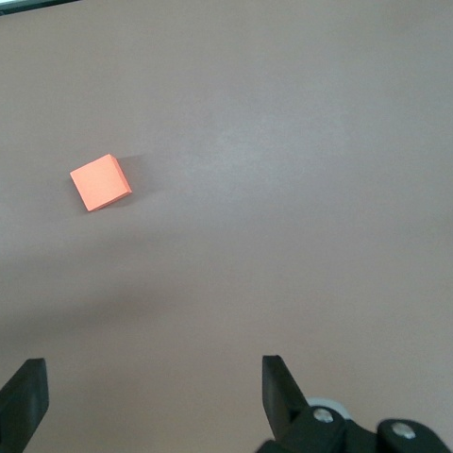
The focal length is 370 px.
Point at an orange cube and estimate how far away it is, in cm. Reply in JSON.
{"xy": [101, 183], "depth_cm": 50.9}
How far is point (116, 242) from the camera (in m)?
0.576
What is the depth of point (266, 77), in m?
0.552
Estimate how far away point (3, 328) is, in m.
0.589
